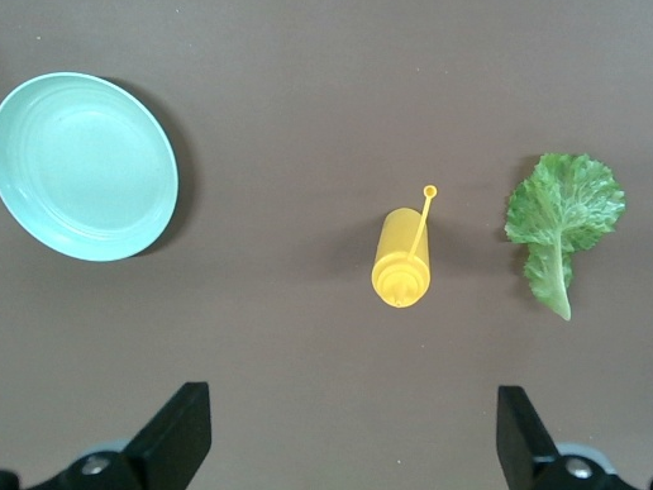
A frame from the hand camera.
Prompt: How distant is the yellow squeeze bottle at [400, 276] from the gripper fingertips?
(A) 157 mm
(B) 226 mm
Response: (B) 226 mm

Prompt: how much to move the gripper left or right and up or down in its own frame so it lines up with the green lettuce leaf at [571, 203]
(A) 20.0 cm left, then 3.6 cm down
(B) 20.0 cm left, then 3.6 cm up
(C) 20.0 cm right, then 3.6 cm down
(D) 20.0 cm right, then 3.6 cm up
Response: (D) 20.0 cm right, then 3.6 cm up

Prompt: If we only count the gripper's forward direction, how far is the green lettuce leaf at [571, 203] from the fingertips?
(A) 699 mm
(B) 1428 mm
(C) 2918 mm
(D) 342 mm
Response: (D) 342 mm

